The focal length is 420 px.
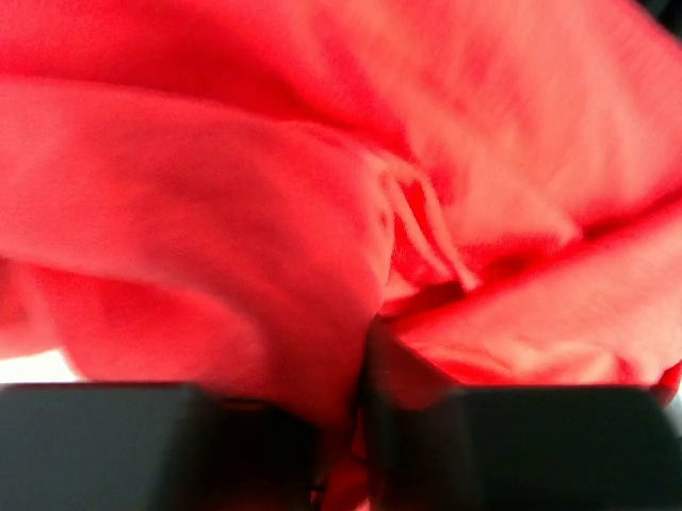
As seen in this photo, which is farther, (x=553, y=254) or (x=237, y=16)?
(x=553, y=254)

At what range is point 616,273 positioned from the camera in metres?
0.132

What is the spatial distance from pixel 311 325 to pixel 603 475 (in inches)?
2.81

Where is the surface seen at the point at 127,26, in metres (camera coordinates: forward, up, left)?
(0.098, 0.056, 0.051)

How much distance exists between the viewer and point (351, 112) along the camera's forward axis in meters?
0.108

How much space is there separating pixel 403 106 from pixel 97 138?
2.99 inches

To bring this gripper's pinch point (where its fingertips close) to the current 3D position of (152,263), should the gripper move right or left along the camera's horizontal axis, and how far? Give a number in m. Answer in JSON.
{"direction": "left", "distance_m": 0.041}

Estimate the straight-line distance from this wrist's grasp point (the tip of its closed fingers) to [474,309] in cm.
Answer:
4.7

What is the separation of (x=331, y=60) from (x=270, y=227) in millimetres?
44

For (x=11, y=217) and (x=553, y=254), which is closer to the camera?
(x=11, y=217)

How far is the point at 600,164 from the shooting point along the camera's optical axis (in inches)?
4.83

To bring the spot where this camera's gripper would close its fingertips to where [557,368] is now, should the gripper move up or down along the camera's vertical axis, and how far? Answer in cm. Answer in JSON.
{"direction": "down", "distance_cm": 2.0}

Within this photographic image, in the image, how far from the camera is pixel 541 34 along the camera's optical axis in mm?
107

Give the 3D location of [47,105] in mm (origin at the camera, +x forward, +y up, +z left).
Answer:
(99, 37, 71)

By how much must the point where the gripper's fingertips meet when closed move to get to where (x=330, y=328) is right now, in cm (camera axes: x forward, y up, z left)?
(-5.1, 0.2, 0.1)

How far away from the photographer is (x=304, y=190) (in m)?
0.101

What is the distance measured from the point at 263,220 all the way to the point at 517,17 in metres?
0.082

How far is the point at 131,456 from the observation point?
31 millimetres

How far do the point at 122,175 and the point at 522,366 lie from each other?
0.435ft

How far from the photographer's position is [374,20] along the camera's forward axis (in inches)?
3.98

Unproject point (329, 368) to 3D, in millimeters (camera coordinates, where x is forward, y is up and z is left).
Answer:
(94, -24, 3)

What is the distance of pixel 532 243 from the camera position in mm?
128

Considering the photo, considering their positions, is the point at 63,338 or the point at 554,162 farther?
the point at 554,162

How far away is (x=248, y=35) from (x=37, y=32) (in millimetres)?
49

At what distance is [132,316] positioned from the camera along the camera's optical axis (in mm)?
98
